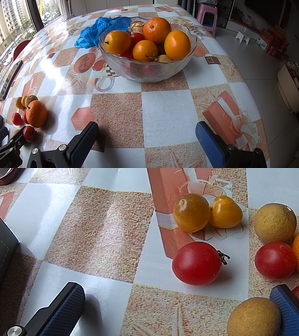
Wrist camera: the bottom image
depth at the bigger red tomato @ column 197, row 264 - 10.5 cm
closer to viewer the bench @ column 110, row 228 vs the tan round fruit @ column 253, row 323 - the tan round fruit
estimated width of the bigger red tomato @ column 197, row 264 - 2.4 cm
